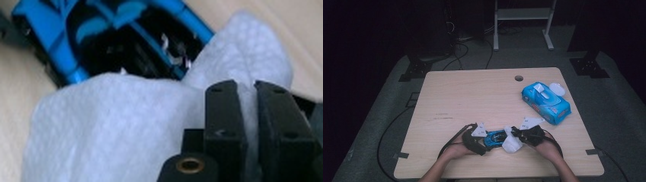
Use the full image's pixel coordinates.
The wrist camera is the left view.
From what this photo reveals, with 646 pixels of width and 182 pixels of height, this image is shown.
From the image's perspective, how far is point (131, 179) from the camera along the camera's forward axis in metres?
0.09

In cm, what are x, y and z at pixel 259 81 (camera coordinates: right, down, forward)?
(2.6, -0.3, 9.2)

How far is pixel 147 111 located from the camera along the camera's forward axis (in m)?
0.09

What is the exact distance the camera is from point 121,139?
92 millimetres

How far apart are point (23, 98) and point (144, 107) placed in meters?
0.09

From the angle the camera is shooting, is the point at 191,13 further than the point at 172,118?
Yes

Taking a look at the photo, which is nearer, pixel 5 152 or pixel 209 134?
pixel 209 134

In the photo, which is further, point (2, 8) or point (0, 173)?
point (2, 8)

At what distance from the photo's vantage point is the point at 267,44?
0.331ft

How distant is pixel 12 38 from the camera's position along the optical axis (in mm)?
153

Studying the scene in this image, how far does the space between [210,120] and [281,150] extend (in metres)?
0.02

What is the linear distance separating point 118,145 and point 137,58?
0.06m

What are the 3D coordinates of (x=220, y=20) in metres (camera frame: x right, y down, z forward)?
(0.031, -0.037, 0.182)

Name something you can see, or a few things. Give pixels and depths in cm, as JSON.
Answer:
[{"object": "white wipe", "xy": [110, 139], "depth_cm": 9.3}]

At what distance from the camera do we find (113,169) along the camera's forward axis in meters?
0.09

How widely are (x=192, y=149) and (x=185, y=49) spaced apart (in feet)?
0.25

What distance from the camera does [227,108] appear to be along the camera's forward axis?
0.08 metres

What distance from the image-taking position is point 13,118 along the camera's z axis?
0.512 feet
